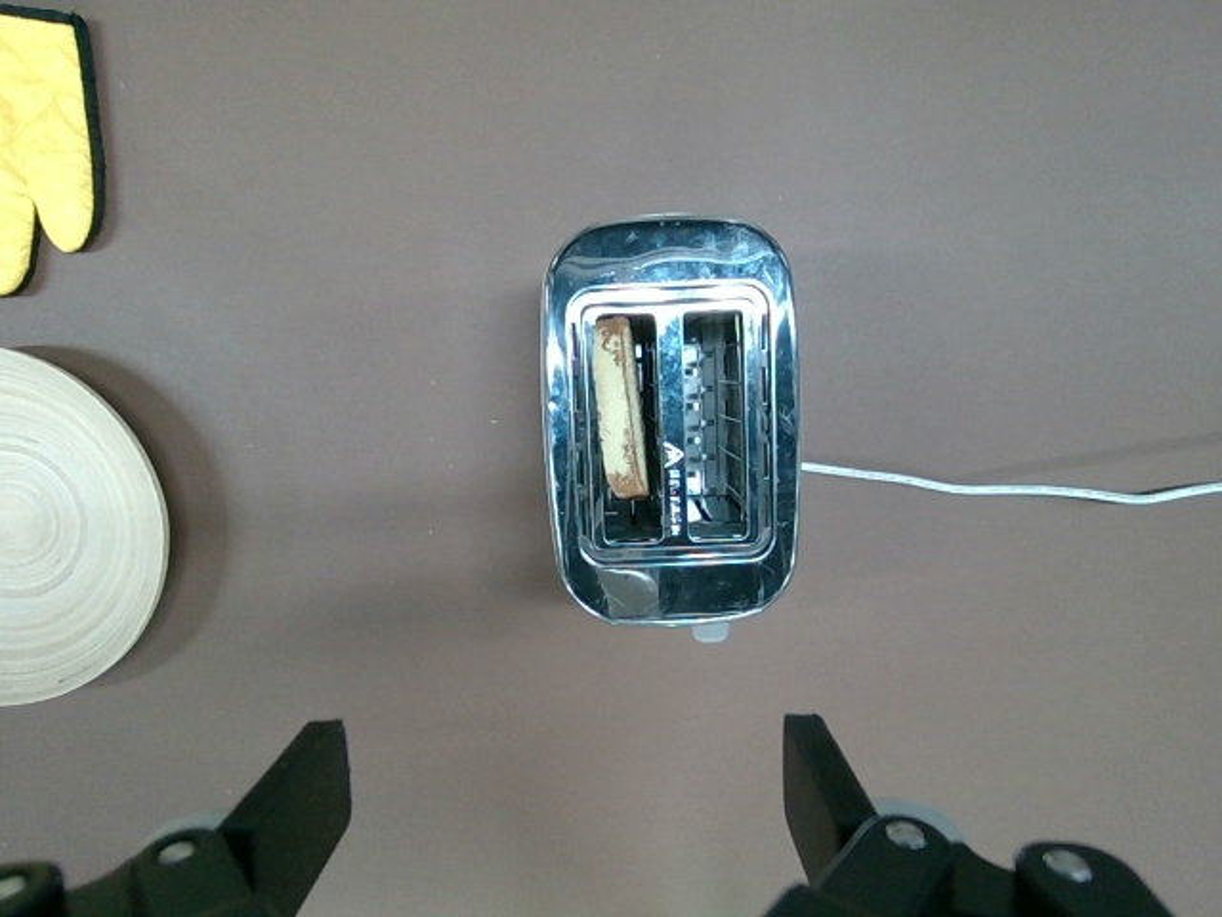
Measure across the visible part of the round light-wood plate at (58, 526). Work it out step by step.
Actual size ≈ 25.3 cm
Edges: (84, 384), (84, 682)
Apparent size = 682 − 384 = 298 px
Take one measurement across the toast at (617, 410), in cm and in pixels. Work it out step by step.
Actual size ≈ 10.0 cm
Edges: (608, 320), (627, 497)
Apparent size = √((627 − 608)² + (497 − 320)²) = 178 px
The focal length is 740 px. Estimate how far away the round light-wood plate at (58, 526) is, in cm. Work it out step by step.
Depth = focal length × actual size / apparent size = 740 × 25.3 / 298 = 62.8 cm
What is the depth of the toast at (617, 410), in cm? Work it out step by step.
Depth = focal length × actual size / apparent size = 740 × 10.0 / 178 = 41.6 cm
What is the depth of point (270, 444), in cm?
63.1
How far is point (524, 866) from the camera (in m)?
0.673
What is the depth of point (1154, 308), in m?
0.609
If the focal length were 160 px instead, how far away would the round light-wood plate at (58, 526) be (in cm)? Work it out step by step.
Depth = focal length × actual size / apparent size = 160 × 25.3 / 298 = 13.6 cm
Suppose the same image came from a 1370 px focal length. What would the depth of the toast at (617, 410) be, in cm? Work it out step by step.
Depth = focal length × actual size / apparent size = 1370 × 10.0 / 178 = 77.0 cm
